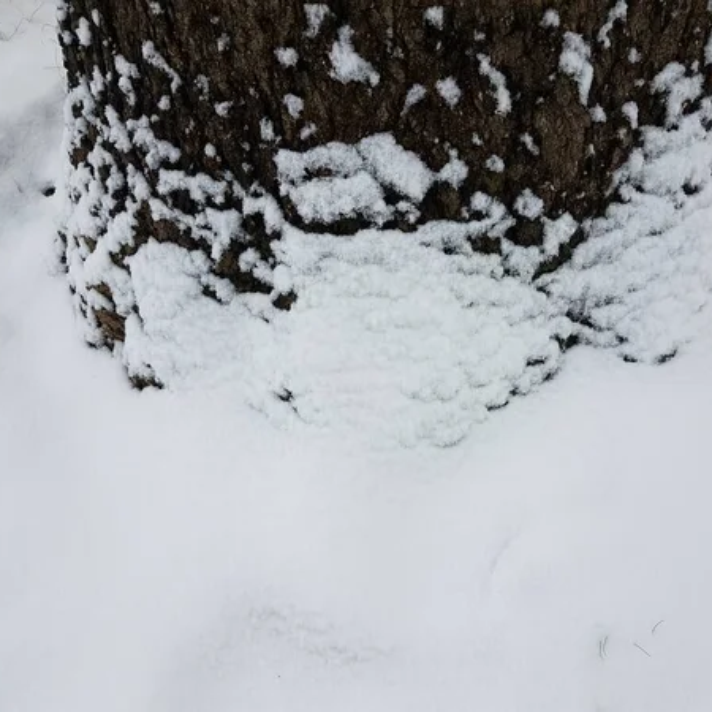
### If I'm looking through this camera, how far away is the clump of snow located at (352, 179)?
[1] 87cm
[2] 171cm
1

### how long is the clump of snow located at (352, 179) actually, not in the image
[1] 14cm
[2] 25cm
1

